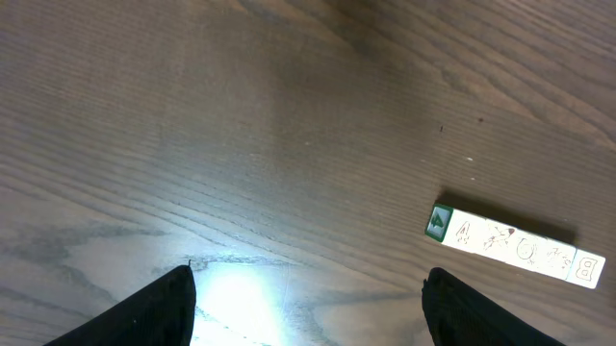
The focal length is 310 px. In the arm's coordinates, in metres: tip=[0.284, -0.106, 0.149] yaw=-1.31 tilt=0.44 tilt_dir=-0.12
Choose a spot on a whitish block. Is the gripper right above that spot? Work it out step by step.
Whitish block: pixel (589, 262)
Going straight down, the gripper lands at: (274, 205)
Gap right in the image ~ 0.268 m
Gap up in the image ~ -0.049 m
Image right, in the arm's axes = (cos(yaw), sin(yaw)) = (cos(-1.31), sin(-1.31)) = (0.258, -0.966)
Image up, in the arm's axes = (-sin(yaw), cos(yaw)) = (0.966, 0.258)
Move = gap right * image right + gap up * image up = 0.268 * (0.258, -0.966) + (-0.049) * (0.966, 0.258) = (0.022, -0.272) m
Target = tip + move = (0.284, -0.106) + (0.022, -0.272) = (0.306, -0.378) m
Length of the move = sqrt(0.022**2 + (-0.272)**2) = 0.273 m
Lined up (within 0.02 m)? 0.273 >= 0.02, so no
